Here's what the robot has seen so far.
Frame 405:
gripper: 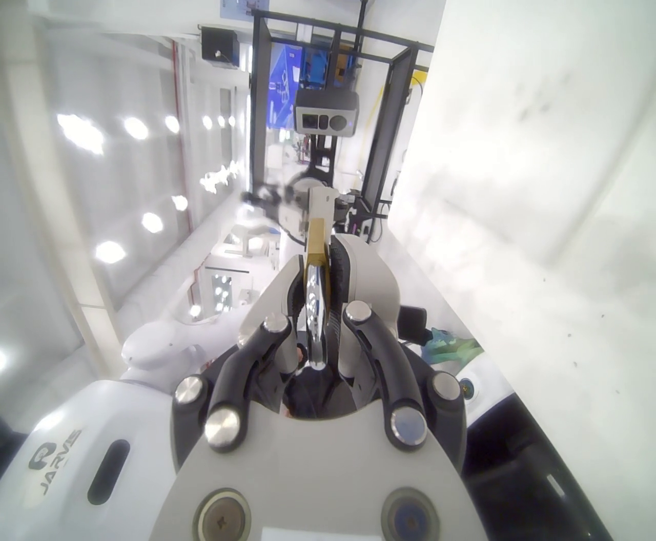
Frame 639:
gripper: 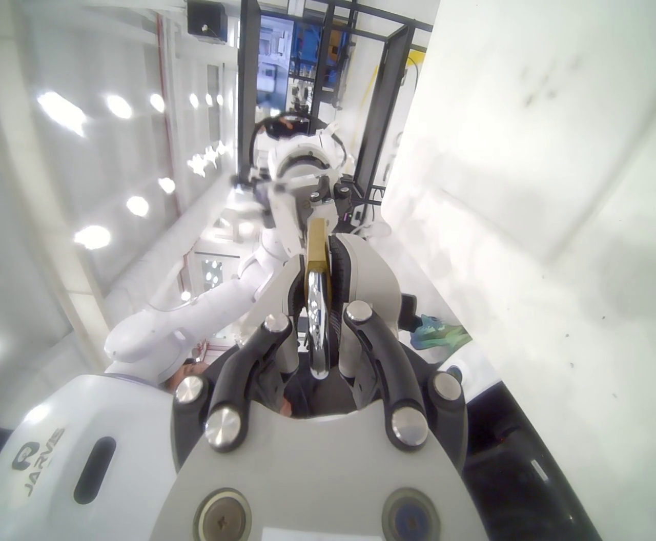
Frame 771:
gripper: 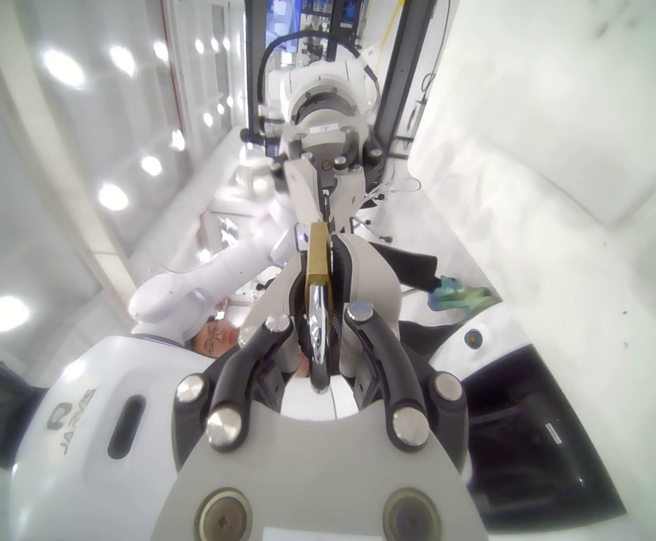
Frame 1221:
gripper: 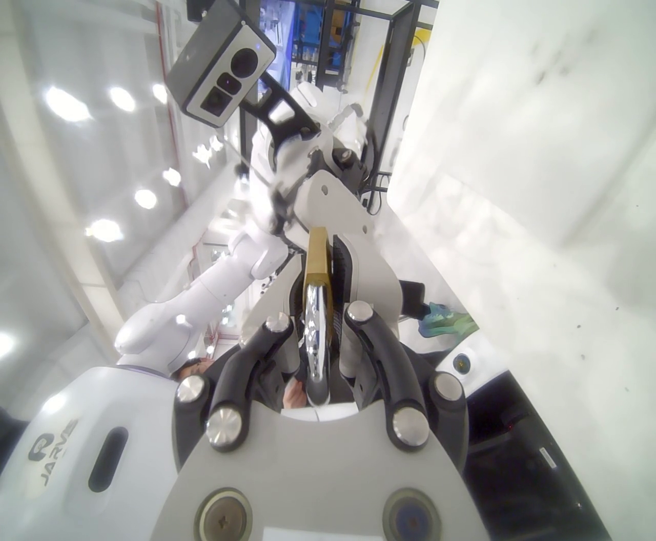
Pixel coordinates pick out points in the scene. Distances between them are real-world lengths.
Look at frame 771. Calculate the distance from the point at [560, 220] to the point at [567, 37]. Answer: 0.16m
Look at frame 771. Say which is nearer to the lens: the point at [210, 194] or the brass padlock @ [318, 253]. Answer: the brass padlock @ [318, 253]
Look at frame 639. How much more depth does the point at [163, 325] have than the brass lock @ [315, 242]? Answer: 0.35m
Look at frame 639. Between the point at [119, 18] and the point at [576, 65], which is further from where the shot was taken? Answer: the point at [119, 18]
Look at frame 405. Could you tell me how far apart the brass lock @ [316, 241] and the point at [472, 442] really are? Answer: 0.75m
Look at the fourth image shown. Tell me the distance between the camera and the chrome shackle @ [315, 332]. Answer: 0.09m
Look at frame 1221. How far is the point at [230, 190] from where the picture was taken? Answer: 5.98m
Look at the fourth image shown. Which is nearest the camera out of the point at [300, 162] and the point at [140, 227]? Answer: the point at [300, 162]
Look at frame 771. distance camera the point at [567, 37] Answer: 0.18m
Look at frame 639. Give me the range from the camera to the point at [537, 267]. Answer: 0.20m
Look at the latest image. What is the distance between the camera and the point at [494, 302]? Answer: 0.25m
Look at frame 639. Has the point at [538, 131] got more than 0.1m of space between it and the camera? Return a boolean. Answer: true
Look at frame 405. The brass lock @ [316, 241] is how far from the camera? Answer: 0.12m
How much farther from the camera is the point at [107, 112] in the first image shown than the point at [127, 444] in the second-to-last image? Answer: 3.25m
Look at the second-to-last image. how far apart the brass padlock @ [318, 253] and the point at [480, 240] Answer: 0.27m
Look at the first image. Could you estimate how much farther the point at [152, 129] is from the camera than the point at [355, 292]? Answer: 4.22m
